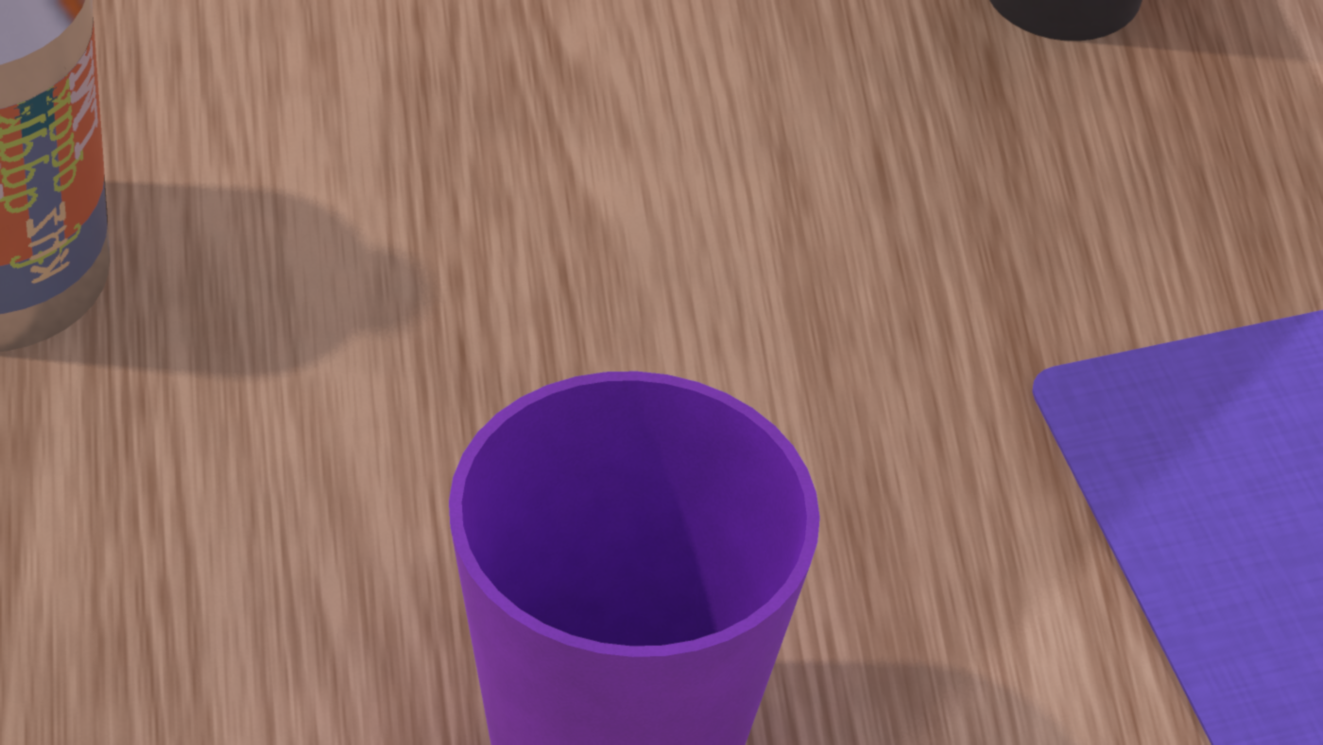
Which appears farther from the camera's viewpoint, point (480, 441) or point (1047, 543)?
point (1047, 543)

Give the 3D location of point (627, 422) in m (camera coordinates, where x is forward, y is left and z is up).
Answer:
(0.929, 0.008, -0.012)

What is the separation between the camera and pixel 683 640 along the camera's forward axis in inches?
38.15

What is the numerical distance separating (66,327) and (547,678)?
231 mm

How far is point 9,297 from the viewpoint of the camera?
1029 mm

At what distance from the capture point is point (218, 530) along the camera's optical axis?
1.006 meters

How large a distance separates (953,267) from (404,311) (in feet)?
0.511

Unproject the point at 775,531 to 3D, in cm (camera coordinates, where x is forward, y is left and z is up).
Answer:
(92.0, -2.7, -3.8)

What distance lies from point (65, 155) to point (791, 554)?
9.18 inches

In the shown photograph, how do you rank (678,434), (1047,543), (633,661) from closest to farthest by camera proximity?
(633,661) → (678,434) → (1047,543)

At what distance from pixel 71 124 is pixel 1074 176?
295 millimetres

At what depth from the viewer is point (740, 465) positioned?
0.924m

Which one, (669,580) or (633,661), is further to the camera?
(669,580)

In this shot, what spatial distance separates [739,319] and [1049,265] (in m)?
0.092

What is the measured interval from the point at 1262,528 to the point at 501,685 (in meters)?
0.235

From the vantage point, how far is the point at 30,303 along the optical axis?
1.034 meters

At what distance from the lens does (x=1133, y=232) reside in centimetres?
109.9

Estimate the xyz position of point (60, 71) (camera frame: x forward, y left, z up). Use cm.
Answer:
(98.4, 15.4, 7.7)

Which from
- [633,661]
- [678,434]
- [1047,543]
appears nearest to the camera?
[633,661]

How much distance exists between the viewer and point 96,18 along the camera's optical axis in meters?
1.133

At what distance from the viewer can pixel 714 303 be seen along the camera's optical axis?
3.512ft

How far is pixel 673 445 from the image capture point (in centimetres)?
93.2

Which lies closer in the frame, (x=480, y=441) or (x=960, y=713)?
(x=480, y=441)
